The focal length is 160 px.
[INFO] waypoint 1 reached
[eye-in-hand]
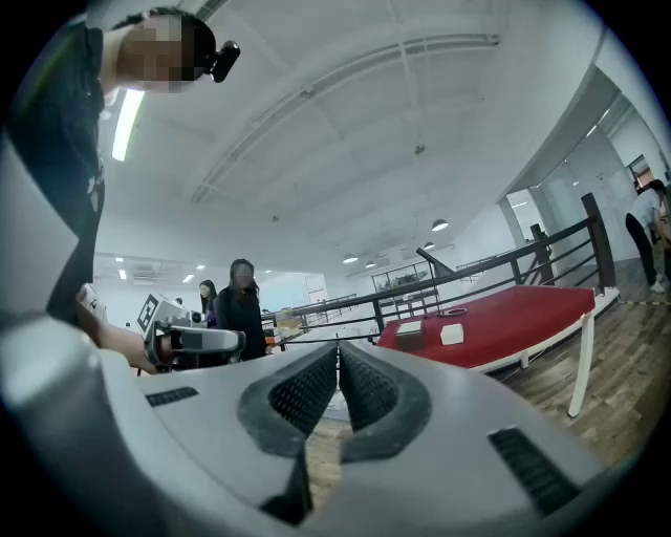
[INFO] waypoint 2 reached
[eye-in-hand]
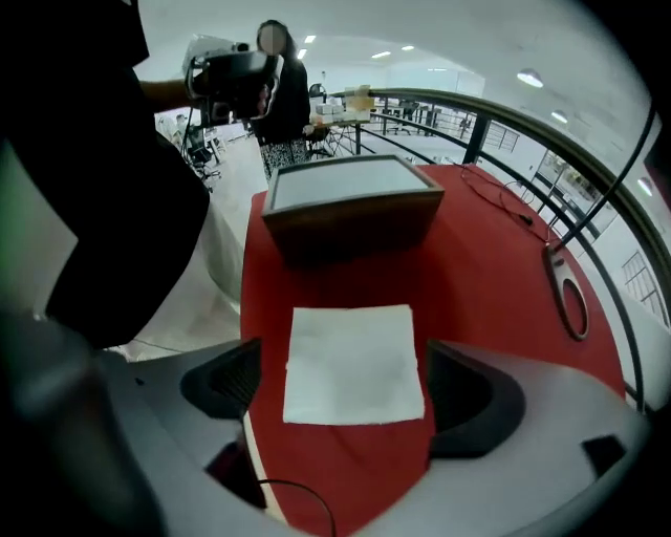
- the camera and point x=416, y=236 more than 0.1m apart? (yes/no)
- Yes.
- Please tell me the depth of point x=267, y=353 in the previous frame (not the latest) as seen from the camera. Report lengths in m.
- The camera is separated from point x=267, y=353 in the previous frame (not the latest) by 1.25m.
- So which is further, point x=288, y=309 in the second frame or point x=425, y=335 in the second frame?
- Of the two, point x=288, y=309 in the second frame and point x=425, y=335 in the second frame, the farther is point x=288, y=309 in the second frame.
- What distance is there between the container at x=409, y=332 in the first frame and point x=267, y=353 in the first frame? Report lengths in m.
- The vector from the container at x=409, y=332 in the first frame to point x=267, y=353 in the first frame has a length of 1.24m.
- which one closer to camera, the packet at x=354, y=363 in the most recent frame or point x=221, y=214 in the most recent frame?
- The nearer to the camera, of the packet at x=354, y=363 in the most recent frame and point x=221, y=214 in the most recent frame, is the packet at x=354, y=363 in the most recent frame.
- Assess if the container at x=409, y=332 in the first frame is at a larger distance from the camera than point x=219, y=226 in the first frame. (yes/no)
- No.
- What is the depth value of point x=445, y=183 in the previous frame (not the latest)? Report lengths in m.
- Relative to the camera, point x=445, y=183 in the previous frame (not the latest) sits at a depth of 3.91m.
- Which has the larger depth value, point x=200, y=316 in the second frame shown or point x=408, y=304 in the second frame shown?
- Between point x=200, y=316 in the second frame shown and point x=408, y=304 in the second frame shown, the greater distance from the camera belongs to point x=200, y=316 in the second frame shown.
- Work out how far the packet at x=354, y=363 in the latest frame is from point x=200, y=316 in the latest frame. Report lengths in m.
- A straight line from the packet at x=354, y=363 in the latest frame to point x=200, y=316 in the latest frame would be 0.28m long.
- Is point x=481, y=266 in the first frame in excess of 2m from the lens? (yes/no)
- No.
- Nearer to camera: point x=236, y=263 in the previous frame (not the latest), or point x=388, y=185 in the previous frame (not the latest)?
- Between point x=236, y=263 in the previous frame (not the latest) and point x=388, y=185 in the previous frame (not the latest), the lens is nearest to point x=236, y=263 in the previous frame (not the latest).
